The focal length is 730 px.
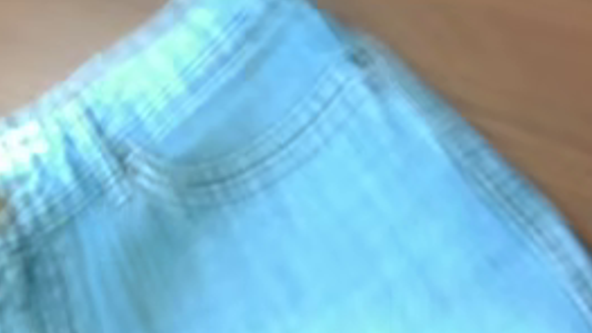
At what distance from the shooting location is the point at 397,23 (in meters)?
0.32

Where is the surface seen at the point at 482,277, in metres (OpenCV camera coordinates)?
(0.066, 0.040, 0.285)

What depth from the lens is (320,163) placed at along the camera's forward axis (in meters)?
0.31

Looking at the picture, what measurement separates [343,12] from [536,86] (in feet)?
0.28

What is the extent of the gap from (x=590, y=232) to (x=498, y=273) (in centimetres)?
3.4

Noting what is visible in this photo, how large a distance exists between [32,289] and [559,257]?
0.22 m

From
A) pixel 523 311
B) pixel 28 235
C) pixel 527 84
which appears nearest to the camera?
pixel 523 311

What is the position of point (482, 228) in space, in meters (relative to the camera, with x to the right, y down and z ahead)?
(0.068, 0.023, 0.290)

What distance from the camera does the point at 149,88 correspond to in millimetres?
345

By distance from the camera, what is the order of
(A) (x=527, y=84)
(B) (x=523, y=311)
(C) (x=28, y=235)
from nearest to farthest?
(B) (x=523, y=311) → (A) (x=527, y=84) → (C) (x=28, y=235)

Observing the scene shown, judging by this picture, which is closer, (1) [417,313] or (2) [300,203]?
(1) [417,313]

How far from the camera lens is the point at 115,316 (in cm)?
31.6

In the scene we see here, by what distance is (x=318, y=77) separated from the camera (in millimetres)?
324

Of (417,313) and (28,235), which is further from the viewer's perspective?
(28,235)

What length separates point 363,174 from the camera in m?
0.31

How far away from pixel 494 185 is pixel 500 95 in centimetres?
3.6

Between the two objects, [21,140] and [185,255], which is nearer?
[185,255]

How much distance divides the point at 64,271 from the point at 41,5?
14.9 centimetres

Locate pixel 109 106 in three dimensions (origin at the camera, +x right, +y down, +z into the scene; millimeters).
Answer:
(-92, -29, 348)

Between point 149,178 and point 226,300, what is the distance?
2.64 inches

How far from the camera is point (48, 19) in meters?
0.37

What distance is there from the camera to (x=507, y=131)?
298 millimetres

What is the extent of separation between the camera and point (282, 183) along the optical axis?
1.033 feet
